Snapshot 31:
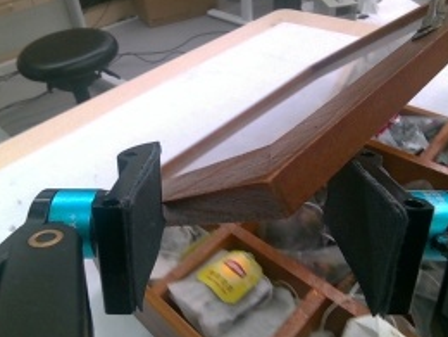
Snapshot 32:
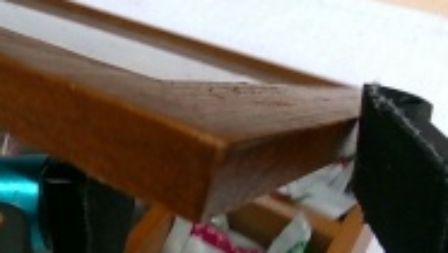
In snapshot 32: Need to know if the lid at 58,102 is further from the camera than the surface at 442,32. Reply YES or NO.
NO
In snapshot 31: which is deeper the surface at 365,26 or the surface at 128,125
The more distant is the surface at 365,26.
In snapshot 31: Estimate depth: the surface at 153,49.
Close to 217.5 centimetres.
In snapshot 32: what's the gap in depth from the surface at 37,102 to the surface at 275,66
Around 18.4 centimetres deeper.
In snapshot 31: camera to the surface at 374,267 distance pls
I'd say 8.2 centimetres.
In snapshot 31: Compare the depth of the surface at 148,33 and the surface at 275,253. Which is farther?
Farther: the surface at 148,33
